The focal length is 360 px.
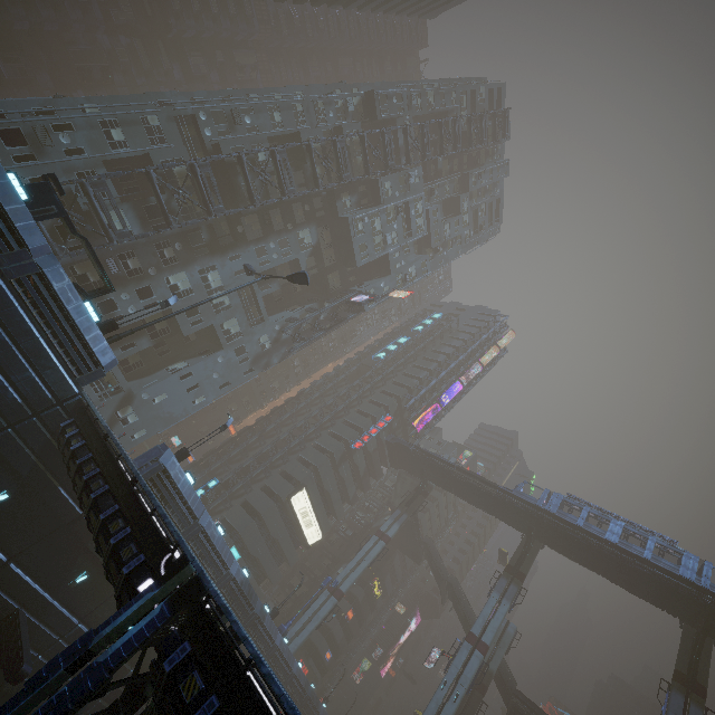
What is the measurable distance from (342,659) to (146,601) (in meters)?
78.2

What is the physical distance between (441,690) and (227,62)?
91.0 m

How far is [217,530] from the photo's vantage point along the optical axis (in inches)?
1029

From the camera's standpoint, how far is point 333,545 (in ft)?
204

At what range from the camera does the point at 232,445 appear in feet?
168

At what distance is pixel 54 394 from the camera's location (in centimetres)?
1673

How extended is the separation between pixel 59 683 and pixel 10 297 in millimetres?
14348

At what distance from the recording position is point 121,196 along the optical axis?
27.7 m

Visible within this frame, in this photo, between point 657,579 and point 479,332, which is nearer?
point 657,579

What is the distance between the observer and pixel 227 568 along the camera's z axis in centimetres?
2780

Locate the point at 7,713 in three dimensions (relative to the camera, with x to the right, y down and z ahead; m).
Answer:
(-7.09, 7.20, 7.23)

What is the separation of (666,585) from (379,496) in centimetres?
4358

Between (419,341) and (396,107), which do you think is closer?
(396,107)

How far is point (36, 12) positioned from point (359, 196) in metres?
43.7

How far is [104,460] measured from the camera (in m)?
13.6

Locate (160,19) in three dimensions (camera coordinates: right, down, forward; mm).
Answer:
(-28957, -49629, 52500)

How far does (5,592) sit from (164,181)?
2805cm

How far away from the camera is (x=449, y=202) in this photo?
6053 cm

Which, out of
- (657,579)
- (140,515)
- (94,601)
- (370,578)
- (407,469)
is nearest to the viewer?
(140,515)

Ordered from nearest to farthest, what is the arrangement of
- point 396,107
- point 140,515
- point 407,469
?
point 140,515 < point 396,107 < point 407,469

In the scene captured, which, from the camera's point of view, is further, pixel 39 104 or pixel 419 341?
pixel 419 341

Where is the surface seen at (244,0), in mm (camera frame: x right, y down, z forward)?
(-17990, -56630, 56719)

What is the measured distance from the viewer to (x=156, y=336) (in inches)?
1339
